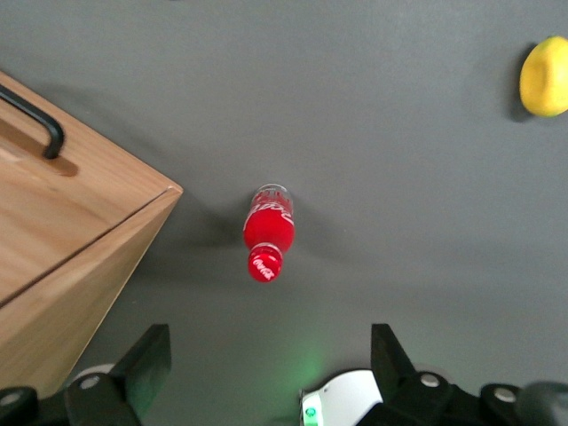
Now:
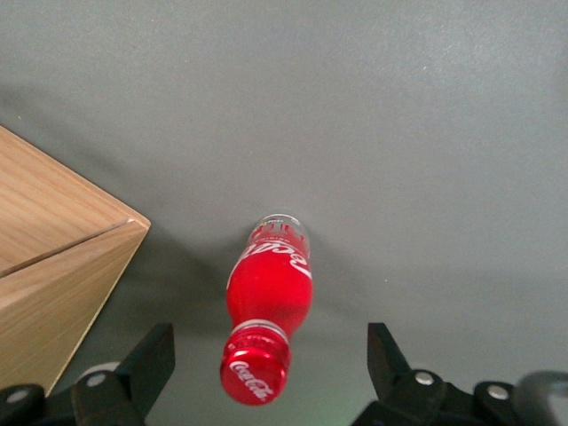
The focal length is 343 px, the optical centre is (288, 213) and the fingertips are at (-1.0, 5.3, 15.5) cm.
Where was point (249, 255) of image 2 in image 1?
[257, 210]
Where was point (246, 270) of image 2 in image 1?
[255, 219]
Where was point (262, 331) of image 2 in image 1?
[268, 247]
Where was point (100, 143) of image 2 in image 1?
[146, 131]
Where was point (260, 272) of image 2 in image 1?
[263, 220]
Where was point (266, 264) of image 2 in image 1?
[267, 215]
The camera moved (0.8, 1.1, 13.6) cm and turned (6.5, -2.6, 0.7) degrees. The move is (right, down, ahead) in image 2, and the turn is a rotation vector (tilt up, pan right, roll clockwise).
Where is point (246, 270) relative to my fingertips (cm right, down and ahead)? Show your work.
Match in image 1: (255, 219)
Lens distortion: small
With the camera's turn undone = (255, 219) rotated by (-6.5, 2.6, -0.7) degrees = (271, 258)
Shift in x = 271 − 246 = 25 px
Pixels from centre = 271 − 288 = -17 px
Depth = (focal length × move right − pixels from centre × move ahead) / shift = (343 × 0.8 − (-17) × 13.6) / 25 = (274.4 − (-231.2)) / 25 = 505.6 / 25 = 20.2 cm
Right of the camera = (x − centre x) × depth / focal length = (246 − 288) × 20.2 / 343 = -2.5 cm
Down from the camera = (y − centre y) × depth / focal length = (270 − 213) × 20.2 / 343 = 3.4 cm
Offset = (right, down, depth) − fingertips = (-2.5, 3.4, 20.2) − (-1.0, 5.3, 15.5) = (-1.5, -1.9, 4.7) cm
Between the fingers? no
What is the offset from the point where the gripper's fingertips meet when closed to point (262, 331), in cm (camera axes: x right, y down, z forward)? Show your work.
Match in image 1: (268, 247)
Lens distortion: small
With the camera's turn undone = (268, 247) rotated by (-6.5, 2.6, -0.7) degrees = (284, 287)
Shift in y = 287 − 331 = -44 px
Pixels from centre = 287 − 213 = 74 px
Depth = (focal length × move down − pixels from centre × move ahead) / shift = (343 × 1.1 − 74 × 13.6) / (-44) = (377.3 − 1006.4) / (-44) = -629.1 / (-44) = 14.3 cm
Right of the camera = (x − centre x) × depth / focal length = (262 − 288) × 14.3 / 343 = -1.1 cm
Down from the camera = (y − centre y) × depth / focal length = (331 − 213) × 14.3 / 343 = 4.9 cm
Offset = (right, down, depth) − fingertips = (-1.1, 4.9, 14.3) − (-1.0, 5.3, 15.5) = (-0.1, -0.4, -1.2) cm
Between the fingers? yes
